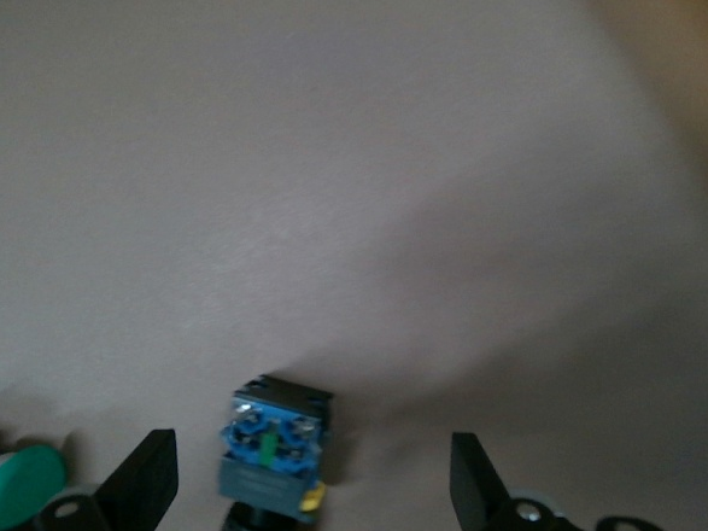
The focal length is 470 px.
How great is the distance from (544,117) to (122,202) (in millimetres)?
176

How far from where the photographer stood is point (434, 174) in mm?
180

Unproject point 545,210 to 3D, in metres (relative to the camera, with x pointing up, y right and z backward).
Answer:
(0.020, 0.071, -0.174)

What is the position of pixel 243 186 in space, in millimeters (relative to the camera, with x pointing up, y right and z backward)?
(33, -46, -193)

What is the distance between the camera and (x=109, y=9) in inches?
7.86

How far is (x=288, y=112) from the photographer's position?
7.43 inches

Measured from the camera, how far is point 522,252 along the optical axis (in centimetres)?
17.6

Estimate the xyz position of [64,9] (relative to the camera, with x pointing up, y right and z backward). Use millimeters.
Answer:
(112, -127, -203)

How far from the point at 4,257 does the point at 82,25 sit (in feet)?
0.364

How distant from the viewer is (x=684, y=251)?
0.547ft

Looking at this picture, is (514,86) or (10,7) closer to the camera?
(514,86)

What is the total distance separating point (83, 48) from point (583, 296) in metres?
0.231

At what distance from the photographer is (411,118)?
181 mm

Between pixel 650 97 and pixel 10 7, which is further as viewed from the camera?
pixel 10 7

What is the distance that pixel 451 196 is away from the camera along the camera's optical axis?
18.0cm

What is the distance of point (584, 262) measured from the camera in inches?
6.80

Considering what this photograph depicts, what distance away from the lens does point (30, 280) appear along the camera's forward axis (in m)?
0.212

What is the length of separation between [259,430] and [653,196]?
16.4cm

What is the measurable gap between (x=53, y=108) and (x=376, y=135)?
0.479 feet

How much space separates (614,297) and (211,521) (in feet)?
0.627

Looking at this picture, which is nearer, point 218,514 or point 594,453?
point 594,453
